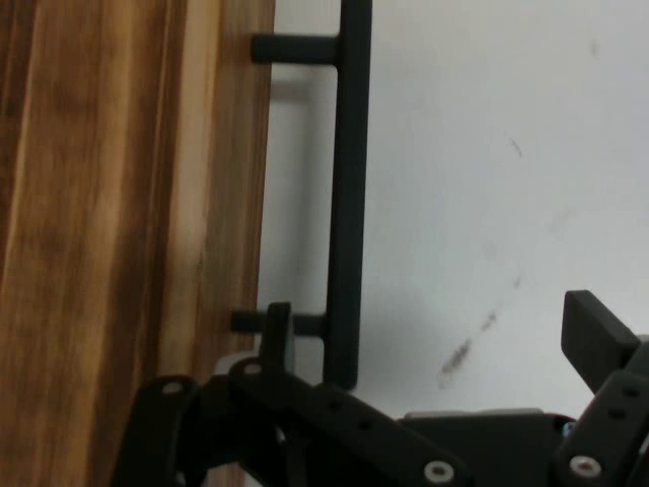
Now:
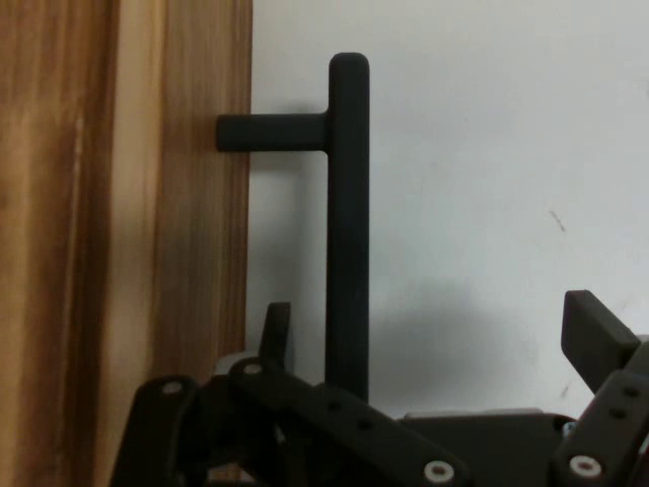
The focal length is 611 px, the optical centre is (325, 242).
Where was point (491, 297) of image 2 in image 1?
[462, 206]
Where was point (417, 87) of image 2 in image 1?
[410, 37]
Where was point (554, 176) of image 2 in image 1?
[517, 111]
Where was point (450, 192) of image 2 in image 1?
[434, 121]
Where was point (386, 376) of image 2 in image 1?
[375, 266]
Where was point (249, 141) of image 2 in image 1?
[279, 56]
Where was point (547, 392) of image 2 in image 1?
[503, 280]
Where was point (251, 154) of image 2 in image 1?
[272, 86]
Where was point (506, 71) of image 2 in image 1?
[483, 28]
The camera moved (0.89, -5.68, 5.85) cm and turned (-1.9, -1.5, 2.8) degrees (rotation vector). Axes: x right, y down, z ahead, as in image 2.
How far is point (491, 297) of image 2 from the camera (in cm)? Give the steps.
Same point in image 1: (462, 206)
Lens distortion: small
Corrected for the turn = (462, 206) rotated by (1.9, 1.5, -2.8) degrees = (477, 178)
Disparity in y = 178 - 297 = -119 px
Pixels from centre = 178 - 242 = -64 px
Depth = (focal length * move down - pixels from centre * move ahead) / disparity = (611 * (-5.68) - (-64) * 5.85) / (-119) = (-3470.48 - (-374.4)) / (-119) = -3096.08 / (-119) = 26.0 cm
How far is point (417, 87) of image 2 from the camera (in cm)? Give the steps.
Same point in image 1: (410, 37)
Lens distortion: small
Corrected for the turn = (410, 37) rotated by (1.9, 1.5, -2.8) degrees = (417, 9)
Disparity in y = 9 - 87 = -78 px
Pixels from centre = 9 - 242 = -233 px
Depth = (focal length * move down - pixels from centre * move ahead) / disparity = (611 * (-5.68) - (-233) * 5.85) / (-78) = (-3470.48 - (-1363.05)) / (-78) = -2107.43 / (-78) = 27.0 cm
